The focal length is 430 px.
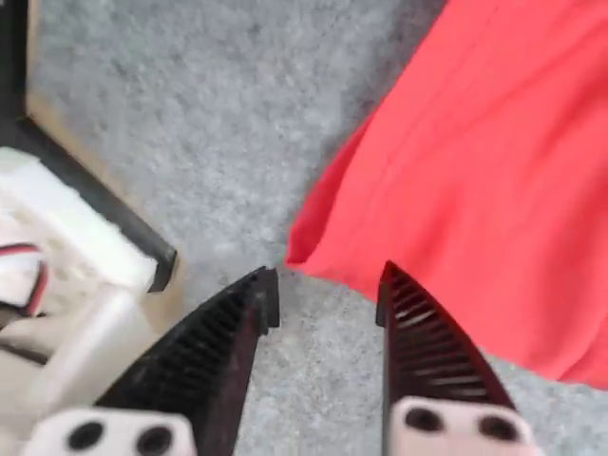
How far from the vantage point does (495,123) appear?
113 millimetres

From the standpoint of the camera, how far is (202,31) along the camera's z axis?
0.105 m

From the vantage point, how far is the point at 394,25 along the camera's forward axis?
0.103 m

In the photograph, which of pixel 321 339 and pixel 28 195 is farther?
pixel 321 339

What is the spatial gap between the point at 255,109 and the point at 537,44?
0.232 feet

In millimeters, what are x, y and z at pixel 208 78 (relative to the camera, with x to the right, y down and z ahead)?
(-23, -37, 111)

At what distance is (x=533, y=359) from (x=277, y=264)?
0.096m

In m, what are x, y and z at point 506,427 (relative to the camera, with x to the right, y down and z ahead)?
(0.035, 0.034, 0.072)

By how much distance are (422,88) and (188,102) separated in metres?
0.060

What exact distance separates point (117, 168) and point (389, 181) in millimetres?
78

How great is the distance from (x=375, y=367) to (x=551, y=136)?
9.5 centimetres

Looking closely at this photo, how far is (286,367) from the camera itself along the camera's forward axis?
16.0cm

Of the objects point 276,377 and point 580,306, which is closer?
point 580,306

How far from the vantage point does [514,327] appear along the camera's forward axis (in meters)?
0.146

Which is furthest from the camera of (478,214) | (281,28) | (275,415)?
(275,415)

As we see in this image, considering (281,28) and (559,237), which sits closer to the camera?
(281,28)

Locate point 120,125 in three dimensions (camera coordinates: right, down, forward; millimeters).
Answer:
(-48, -26, 118)

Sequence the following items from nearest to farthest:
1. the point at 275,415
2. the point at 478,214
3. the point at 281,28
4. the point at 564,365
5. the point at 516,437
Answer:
1. the point at 516,437
2. the point at 281,28
3. the point at 478,214
4. the point at 564,365
5. the point at 275,415

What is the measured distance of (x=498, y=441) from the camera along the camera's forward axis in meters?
0.070

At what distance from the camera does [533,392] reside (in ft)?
0.525

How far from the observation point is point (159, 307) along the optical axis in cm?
14.9

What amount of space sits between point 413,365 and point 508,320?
74mm

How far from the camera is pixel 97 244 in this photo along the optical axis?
12.4 cm
